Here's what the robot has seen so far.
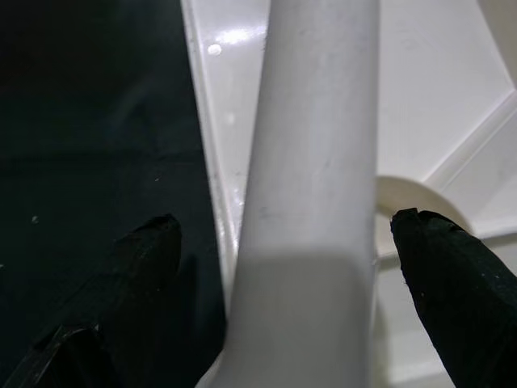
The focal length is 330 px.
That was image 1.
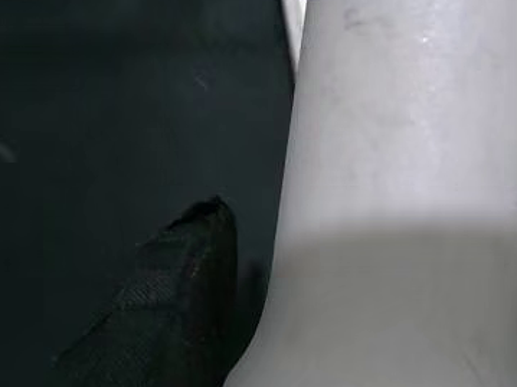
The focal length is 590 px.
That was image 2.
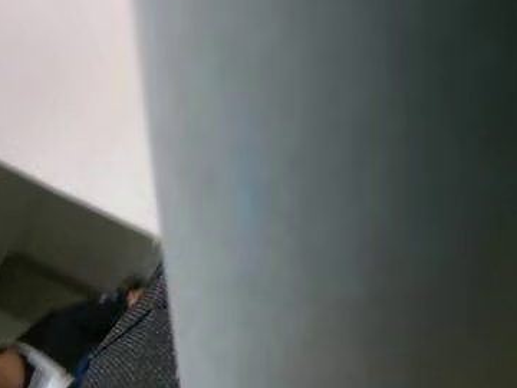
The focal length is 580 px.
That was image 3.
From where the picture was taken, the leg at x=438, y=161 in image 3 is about 4 centimeters away.
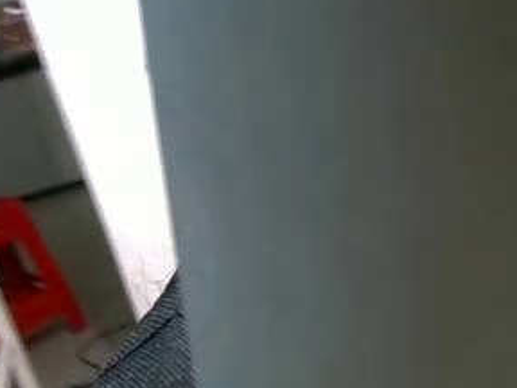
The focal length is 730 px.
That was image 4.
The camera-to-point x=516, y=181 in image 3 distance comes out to 4 centimeters.
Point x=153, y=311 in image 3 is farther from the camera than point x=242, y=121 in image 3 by 3 centimeters.
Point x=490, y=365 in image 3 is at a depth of 5 centimeters.
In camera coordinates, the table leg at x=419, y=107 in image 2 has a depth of 7 centimeters.
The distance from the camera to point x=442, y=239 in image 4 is 5 centimeters.
